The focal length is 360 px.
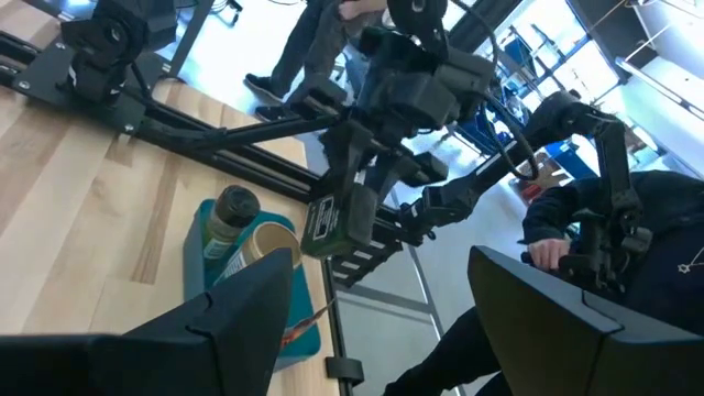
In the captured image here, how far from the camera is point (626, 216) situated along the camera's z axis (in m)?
0.588

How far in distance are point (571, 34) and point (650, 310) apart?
4.891 m

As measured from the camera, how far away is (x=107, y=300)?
1.102 feet

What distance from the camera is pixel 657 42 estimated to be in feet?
14.550

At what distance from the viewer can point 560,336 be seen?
0.068m

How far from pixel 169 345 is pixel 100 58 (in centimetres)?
47.8

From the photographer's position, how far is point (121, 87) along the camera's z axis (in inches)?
18.03

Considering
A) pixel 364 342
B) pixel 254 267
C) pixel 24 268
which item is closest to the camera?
pixel 254 267

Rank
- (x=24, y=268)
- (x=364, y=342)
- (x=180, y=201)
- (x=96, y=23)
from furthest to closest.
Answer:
(x=364, y=342) > (x=180, y=201) > (x=96, y=23) > (x=24, y=268)

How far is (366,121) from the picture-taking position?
0.343m

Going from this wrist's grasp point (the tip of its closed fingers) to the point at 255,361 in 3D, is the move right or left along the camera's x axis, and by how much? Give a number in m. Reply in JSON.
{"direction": "left", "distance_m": 0.031}

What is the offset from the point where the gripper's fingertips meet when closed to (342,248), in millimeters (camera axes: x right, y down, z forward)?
(-21, 23, 216)

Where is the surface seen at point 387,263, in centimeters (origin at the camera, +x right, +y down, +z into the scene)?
(20.3, 37.6, 216.7)

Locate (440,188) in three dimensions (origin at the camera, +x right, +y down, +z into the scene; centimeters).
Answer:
(17.3, -2.6, 71.5)

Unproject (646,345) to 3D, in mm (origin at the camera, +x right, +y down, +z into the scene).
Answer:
(42, 21, 51)

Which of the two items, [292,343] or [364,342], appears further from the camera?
[364,342]

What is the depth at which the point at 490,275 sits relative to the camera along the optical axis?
0.307 ft

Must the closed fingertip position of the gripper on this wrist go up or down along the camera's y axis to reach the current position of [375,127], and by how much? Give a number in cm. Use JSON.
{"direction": "up", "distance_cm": 9.2}

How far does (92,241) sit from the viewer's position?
0.362m

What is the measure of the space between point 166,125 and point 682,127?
218.14 inches

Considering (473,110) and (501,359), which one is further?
(473,110)

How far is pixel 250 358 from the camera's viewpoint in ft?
0.239

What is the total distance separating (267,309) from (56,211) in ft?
1.293

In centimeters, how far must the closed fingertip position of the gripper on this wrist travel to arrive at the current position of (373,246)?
64.1

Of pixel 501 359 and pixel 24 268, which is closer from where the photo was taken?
pixel 501 359

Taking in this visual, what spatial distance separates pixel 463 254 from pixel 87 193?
2852 mm

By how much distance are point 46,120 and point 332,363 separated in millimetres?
450
